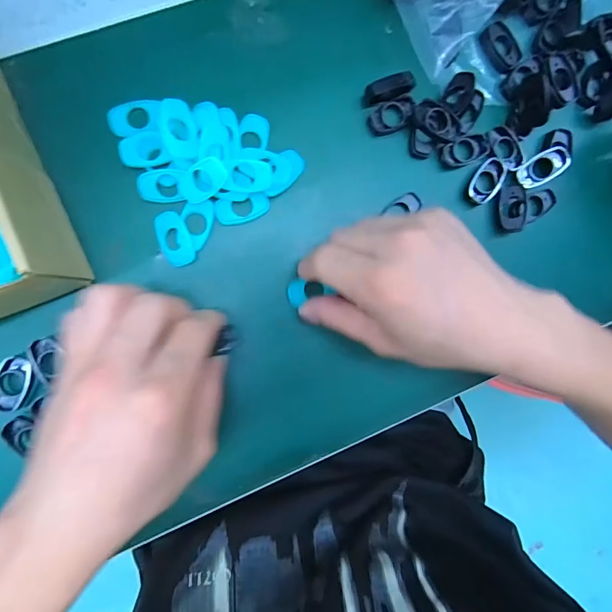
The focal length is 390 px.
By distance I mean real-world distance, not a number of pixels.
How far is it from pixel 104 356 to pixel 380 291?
12.8 centimetres

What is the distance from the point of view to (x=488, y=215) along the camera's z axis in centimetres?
26.5

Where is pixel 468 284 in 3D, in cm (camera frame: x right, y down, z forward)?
(8.1, -1.1, 19.2)

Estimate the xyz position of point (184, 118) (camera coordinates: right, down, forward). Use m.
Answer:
(-0.071, -0.108, 0.224)

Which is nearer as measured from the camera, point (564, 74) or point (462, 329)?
point (462, 329)

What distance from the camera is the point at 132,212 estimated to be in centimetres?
23.4

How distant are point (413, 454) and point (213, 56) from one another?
14.24 inches

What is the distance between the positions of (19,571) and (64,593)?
21 mm

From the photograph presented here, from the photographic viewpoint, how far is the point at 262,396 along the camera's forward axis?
0.900 ft

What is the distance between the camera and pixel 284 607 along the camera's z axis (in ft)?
0.815

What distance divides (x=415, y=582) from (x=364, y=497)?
0.074 meters

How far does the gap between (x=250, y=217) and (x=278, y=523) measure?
22.6 cm

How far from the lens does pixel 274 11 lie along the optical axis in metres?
0.244

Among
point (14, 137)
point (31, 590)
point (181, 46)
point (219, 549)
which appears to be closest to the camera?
point (31, 590)

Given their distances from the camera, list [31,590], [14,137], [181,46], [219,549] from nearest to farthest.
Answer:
[31,590] → [14,137] → [181,46] → [219,549]

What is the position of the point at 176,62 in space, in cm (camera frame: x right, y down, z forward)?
(-8.1, -15.2, 24.2)

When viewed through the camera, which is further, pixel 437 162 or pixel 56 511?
pixel 437 162

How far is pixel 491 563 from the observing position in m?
0.277

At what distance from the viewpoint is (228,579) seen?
26.3 cm

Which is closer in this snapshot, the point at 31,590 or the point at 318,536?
the point at 31,590

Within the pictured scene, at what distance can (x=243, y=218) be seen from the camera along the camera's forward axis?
9.57 inches

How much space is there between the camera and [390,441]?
0.382 meters

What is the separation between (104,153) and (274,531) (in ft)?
0.930
